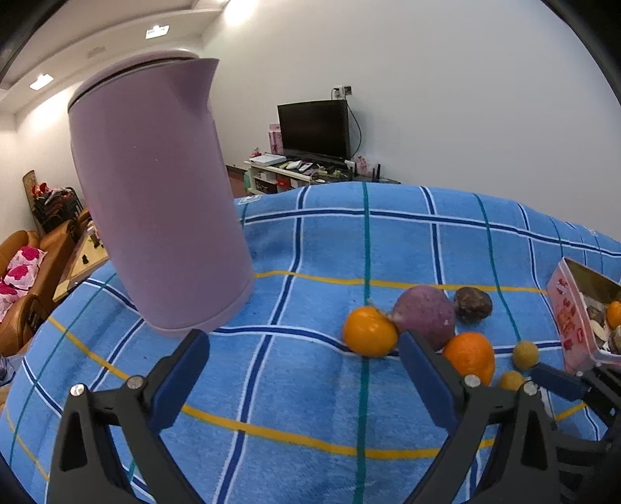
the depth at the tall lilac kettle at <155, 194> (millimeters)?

Roughly 129 millimeters

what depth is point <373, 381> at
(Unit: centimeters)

Roughly 14.6 centimeters

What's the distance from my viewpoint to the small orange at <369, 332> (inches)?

Roughly 6.0 inches

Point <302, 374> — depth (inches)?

Roughly 5.9 inches

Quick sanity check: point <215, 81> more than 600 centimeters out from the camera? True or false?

False

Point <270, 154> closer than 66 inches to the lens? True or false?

False

